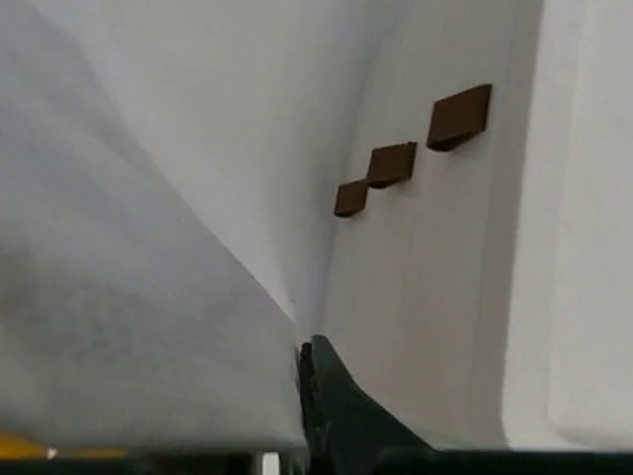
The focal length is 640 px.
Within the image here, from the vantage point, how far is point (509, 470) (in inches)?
1.65

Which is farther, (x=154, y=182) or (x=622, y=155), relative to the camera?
(x=154, y=182)

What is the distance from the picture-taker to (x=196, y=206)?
43.1 cm

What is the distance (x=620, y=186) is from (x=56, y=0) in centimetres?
37.6

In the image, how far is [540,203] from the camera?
214 mm

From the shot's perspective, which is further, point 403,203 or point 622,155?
point 403,203

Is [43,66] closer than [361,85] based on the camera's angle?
Yes

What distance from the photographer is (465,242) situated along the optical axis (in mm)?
249

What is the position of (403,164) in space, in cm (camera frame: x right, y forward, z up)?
(4.3, 32.4, 3.7)

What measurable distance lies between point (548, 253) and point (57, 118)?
32.0 cm

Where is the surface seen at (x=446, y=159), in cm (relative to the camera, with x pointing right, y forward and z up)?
(5.7, 28.5, 3.4)

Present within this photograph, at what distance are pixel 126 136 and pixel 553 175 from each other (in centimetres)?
29.7

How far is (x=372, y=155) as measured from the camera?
0.349m

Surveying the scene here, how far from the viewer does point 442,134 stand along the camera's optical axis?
10.74 inches

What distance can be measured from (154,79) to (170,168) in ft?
0.211

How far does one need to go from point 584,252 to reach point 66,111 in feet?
1.080

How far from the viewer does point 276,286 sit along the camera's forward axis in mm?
436

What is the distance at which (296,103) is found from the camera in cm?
46.2

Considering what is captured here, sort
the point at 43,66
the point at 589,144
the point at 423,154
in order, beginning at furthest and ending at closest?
the point at 43,66
the point at 423,154
the point at 589,144

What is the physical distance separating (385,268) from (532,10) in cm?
14.4

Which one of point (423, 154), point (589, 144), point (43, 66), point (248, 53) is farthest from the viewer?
point (248, 53)

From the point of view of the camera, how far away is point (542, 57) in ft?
0.734

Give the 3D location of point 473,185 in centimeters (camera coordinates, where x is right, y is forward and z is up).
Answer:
(6.1, 25.2, 2.0)
